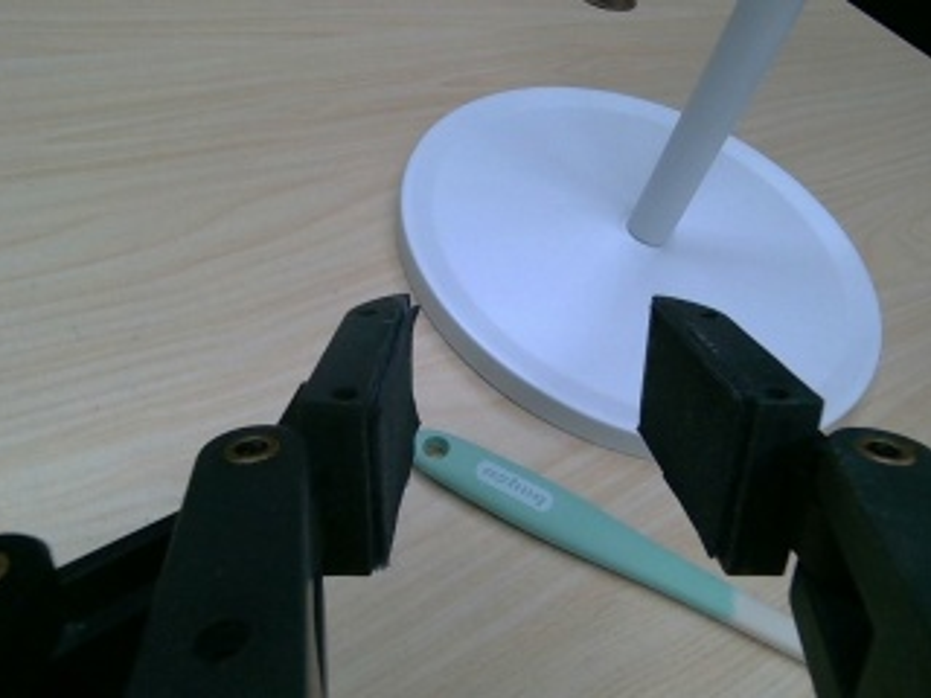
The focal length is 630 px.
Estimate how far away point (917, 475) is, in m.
0.069
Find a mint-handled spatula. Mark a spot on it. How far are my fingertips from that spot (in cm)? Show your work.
Where the fingertips would meet: at (544, 360), depth ~ 11.2 cm
Mint-handled spatula: at (490, 481), depth ~ 18.7 cm
Forward = object depth - fingertip depth = 18.7 - 11.2 = 7.5 cm
Right of the fingertips ~ -0.9 cm
Down from the fingertips ~ 3.7 cm
Total distance = sqrt(forward**2 + right**2 + down**2) = sqrt(7.5**2 + (-0.9)**2 + 3.7**2) = 8.4 cm
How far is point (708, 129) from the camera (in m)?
0.225
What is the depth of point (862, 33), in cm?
49.8
